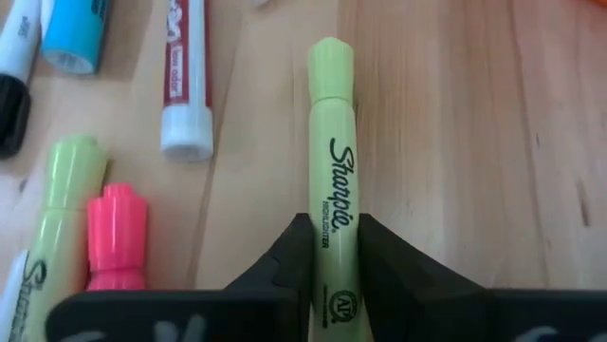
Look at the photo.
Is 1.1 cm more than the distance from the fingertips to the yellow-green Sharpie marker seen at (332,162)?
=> No
